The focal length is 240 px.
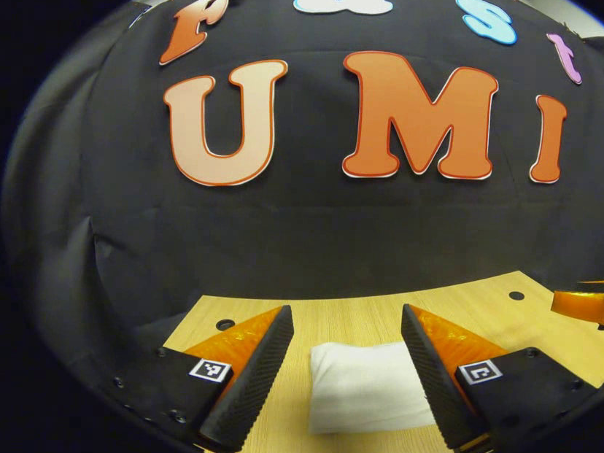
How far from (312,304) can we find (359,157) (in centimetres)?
42.7

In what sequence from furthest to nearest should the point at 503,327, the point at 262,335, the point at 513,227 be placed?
the point at 513,227 > the point at 503,327 > the point at 262,335

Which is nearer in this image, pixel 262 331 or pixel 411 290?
pixel 262 331

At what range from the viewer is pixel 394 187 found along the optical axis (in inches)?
17.93

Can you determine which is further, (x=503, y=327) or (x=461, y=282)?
(x=461, y=282)

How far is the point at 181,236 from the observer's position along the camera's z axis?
56.0 cm

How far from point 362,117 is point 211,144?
0.317 meters

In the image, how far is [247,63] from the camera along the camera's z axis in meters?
0.361

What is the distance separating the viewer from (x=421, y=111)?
36.6 cm

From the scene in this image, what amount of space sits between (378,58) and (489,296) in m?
0.692

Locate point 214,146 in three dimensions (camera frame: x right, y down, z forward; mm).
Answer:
(-192, -185, 447)

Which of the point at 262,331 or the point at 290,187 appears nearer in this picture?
the point at 262,331

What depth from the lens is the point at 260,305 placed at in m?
0.604

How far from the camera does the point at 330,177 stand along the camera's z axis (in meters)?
0.460

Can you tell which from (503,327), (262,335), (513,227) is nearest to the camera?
(262,335)

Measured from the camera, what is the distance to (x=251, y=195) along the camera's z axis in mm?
488

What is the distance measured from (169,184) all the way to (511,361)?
624 mm

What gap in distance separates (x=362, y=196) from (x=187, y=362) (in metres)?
0.460

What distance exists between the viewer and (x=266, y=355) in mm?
105

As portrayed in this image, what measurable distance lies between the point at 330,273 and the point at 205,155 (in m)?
0.425

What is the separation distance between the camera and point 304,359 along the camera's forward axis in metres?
0.387

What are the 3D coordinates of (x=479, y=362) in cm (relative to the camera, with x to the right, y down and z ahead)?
(6.7, 6.7, 5.9)

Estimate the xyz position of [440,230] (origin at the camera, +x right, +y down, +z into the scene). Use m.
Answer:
(0.330, 0.013, 0.490)
